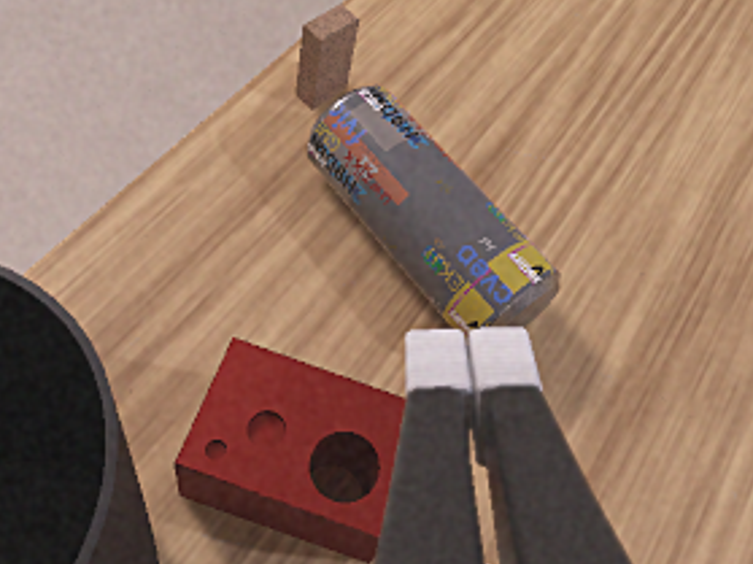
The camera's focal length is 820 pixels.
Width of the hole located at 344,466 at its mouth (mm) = 26
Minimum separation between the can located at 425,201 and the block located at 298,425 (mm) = 44
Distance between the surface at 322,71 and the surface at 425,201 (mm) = 104
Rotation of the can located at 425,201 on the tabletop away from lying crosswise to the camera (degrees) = 52
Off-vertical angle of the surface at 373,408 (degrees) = 90
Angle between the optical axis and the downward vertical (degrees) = 29
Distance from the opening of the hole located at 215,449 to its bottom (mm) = 4
